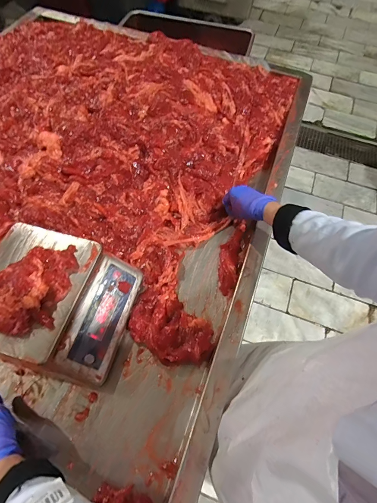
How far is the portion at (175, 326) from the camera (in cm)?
55.5
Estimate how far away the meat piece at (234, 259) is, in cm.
64.1
